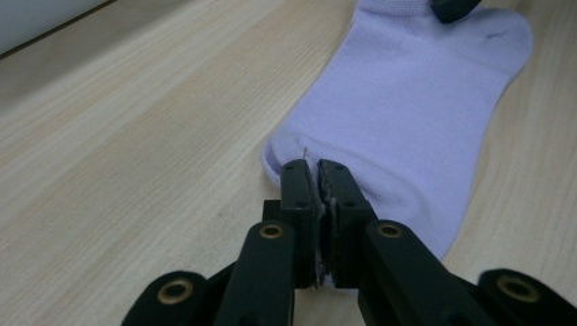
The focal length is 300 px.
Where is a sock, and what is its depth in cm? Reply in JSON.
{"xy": [389, 117], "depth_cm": 13.6}
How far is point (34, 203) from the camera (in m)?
0.115
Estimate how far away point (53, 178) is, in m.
0.120
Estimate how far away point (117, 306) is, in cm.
10.1
